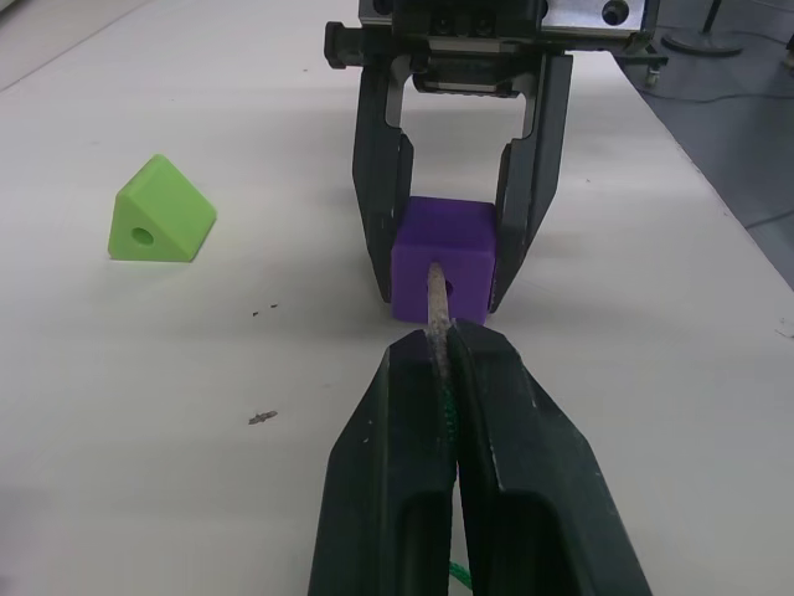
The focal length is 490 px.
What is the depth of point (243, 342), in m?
0.148
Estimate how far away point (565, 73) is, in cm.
13.8
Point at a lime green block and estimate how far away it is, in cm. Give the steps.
Position in the image: (163, 211)
Edge pixels: (122, 260), (193, 186)
Apparent span = √((193 - 122)² + (260 - 186)²) = 103 px
Actual span ≈ 3.7 cm
Depth = focal length × actual span / apparent span = 490 × 3.7 / 103 = 17.6 cm
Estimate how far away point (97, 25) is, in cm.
41.4
